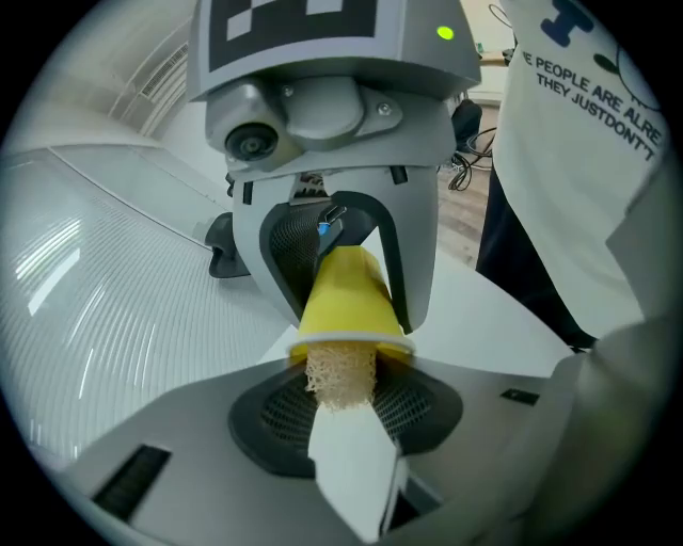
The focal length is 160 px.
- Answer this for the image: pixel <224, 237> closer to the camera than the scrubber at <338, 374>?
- Nope
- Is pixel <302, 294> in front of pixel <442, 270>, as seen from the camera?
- Yep
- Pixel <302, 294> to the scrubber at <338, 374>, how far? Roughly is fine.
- About 7 cm.
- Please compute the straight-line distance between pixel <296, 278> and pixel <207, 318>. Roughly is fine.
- Around 67 cm, point to point.
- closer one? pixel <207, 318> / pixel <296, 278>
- Pretty sure it's pixel <296, 278>.
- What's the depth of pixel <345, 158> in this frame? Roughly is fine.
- It's about 7 cm away.
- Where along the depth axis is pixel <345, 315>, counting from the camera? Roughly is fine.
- 8 cm.
